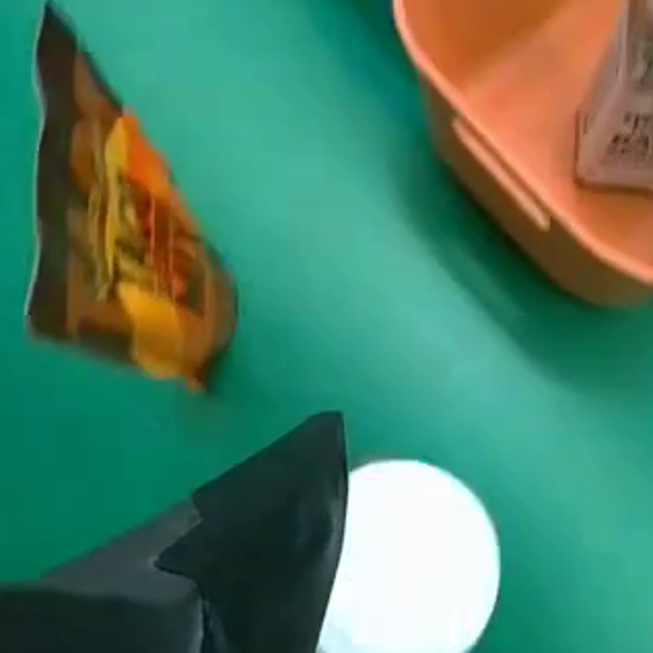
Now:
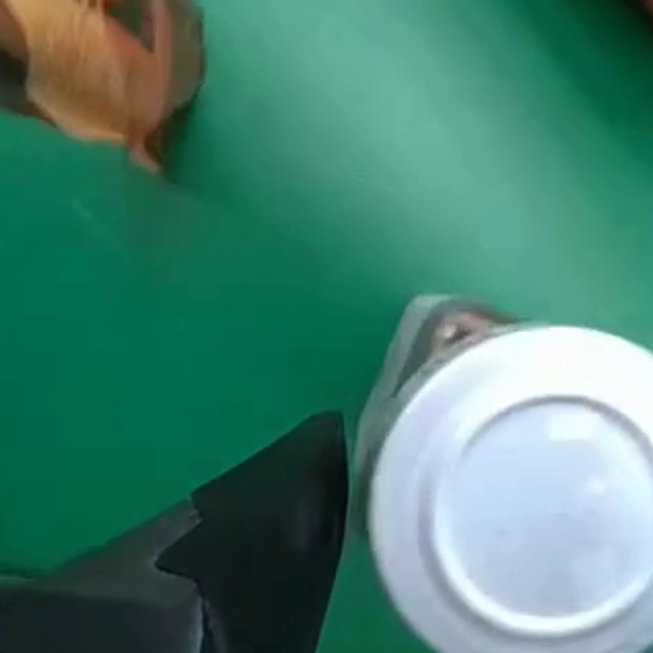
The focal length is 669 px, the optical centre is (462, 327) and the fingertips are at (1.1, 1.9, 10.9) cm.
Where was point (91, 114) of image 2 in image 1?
[164, 361]
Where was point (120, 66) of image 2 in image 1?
[183, 333]
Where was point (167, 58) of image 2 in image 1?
[212, 320]
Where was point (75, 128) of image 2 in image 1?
[153, 375]
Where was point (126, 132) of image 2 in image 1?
[183, 371]
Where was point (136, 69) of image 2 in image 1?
[192, 331]
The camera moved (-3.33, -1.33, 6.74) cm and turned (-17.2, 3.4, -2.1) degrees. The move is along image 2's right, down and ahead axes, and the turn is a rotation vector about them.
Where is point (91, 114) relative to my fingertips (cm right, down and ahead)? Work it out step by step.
In image 1: (164, 361)
Lens distortion: small
Corrected for the turn = (164, 361) rotated by (17.2, -3.4, 2.1) degrees = (106, 142)
Parallax in y = 142 − 114 = 28 px
Pixels from centre = 142 − 327 = -185 px
Depth = (focal length × move down − pixels from centre × move ahead) / parallax = (669 × (-1.33) − (-185) × 6.74) / 28 = (-889.77 − (-1246.9)) / 28 = 357.13 / 28 = 12.8 cm
Right of the camera = (x − centre x) × depth / focal length = (91 − 462) × 12.8 / 669 = -7.1 cm
Down from the camera = (y − centre y) × depth / focal length = (114 − 327) × 12.8 / 669 = -4.1 cm
From the fingertips = (right, down, depth) − fingertips = (-7.1, -4.1, 12.8) − (1.1, 1.9, 10.9) = (-8.2, -6.0, 1.9) cm
Between the fingers? no
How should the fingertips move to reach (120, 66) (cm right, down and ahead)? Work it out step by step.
In image 1: (183, 333)
Lens distortion: small
Corrected for the turn = (183, 333) rotated by (17.2, -3.4, 2.1) degrees = (124, 112)
Parallax in y = 112 − 66 = 46 px
Pixels from centre = 112 − 327 = -215 px
Depth = (focal length × move down − pixels from centre × move ahead) / parallax = (669 × (-1.33) − (-215) × 6.74) / 46 = (-889.77 − (-1449.1)) / 46 = 559.33 / 46 = 12.2 cm
Right of the camera = (x − centre x) × depth / focal length = (120 − 462) × 12.2 / 669 = -6.2 cm
Down from the camera = (y − centre y) × depth / focal length = (66 − 327) × 12.2 / 669 = -4.8 cm
From the fingertips = (right, down, depth) − fingertips = (-6.2, -4.8, 12.2) − (1.1, 1.9, 10.9) = (-7.3, -6.7, 1.3) cm
Between the fingers? no
